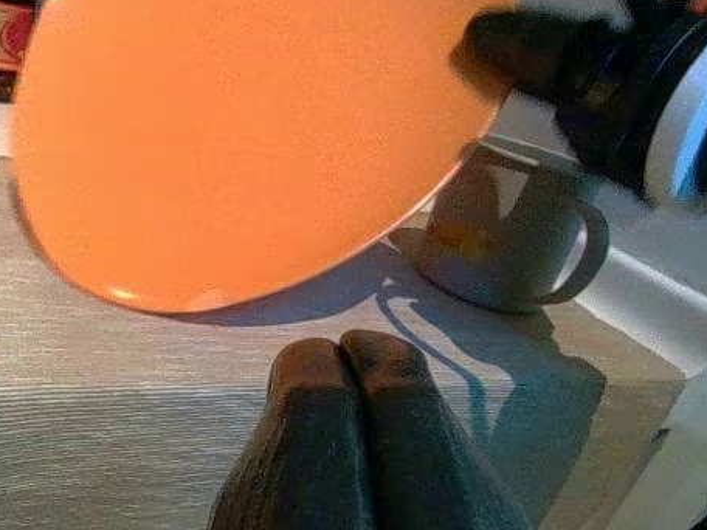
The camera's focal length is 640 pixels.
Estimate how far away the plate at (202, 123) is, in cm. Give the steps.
Actual span: about 21.3 cm
Edge pixels: (14, 123), (489, 123)
Apparent span = 489 - 14 = 475 px
Distance = focal length * actual span / apparent span = 640 * 21.3 / 475 = 28.7 cm
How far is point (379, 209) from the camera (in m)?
0.254
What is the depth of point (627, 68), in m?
0.212
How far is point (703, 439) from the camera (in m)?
0.366
